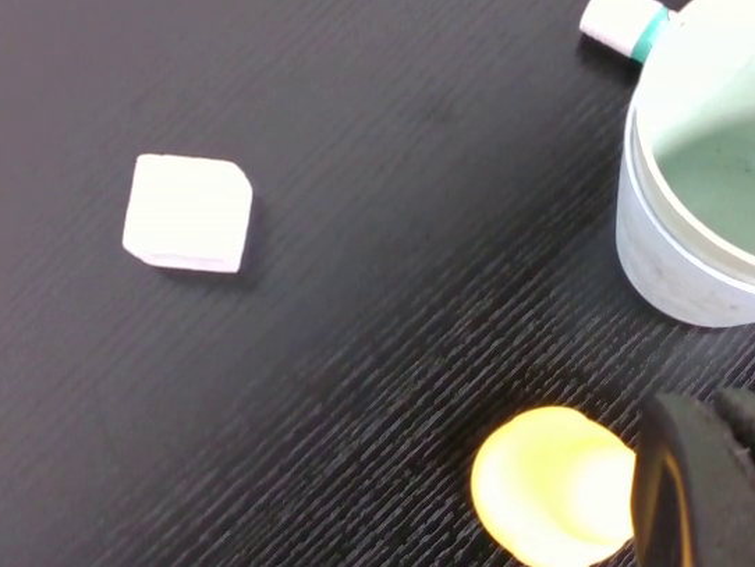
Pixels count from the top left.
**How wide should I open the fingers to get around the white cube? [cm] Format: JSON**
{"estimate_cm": 4.2}

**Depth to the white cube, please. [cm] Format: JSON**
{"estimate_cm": 30.1}

